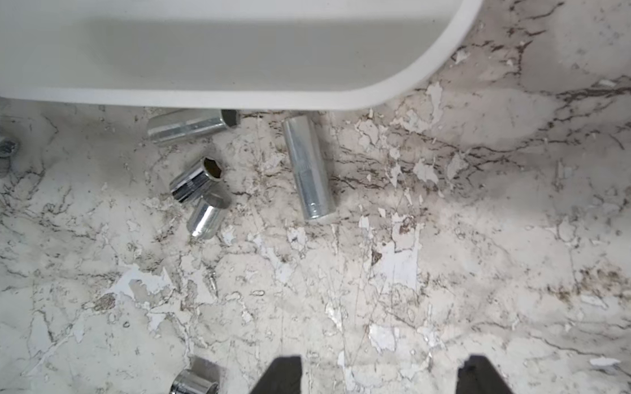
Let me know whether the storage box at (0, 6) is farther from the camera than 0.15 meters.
Yes.

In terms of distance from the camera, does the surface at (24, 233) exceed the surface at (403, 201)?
Yes.

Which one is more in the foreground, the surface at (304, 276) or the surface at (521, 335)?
surface at (521, 335)

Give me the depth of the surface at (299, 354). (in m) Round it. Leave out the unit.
0.22

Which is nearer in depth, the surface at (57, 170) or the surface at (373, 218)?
surface at (373, 218)

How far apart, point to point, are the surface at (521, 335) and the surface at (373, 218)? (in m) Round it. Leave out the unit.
0.09

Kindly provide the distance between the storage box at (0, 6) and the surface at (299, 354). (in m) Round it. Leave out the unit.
0.22

